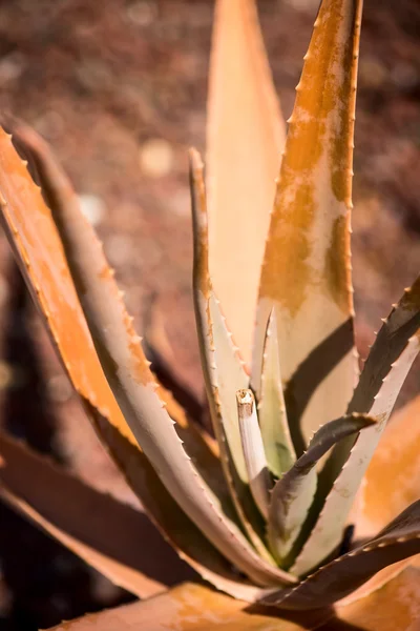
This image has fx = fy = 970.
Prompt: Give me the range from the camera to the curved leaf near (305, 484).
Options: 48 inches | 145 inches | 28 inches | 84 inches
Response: 28 inches

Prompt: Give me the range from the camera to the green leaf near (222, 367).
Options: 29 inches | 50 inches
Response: 29 inches

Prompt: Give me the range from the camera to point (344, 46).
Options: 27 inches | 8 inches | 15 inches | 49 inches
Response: 27 inches

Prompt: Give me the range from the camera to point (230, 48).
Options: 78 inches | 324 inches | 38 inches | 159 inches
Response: 38 inches

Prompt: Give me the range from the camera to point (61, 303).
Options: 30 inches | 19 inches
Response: 30 inches

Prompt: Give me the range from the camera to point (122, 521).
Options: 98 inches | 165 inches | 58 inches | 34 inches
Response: 34 inches

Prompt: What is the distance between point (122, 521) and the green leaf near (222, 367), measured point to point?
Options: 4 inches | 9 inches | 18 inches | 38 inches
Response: 9 inches

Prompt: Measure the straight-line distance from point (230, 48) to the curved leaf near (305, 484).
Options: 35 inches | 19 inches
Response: 19 inches

